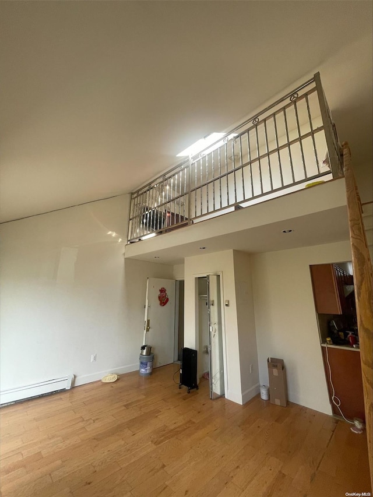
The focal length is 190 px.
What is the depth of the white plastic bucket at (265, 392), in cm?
310.5
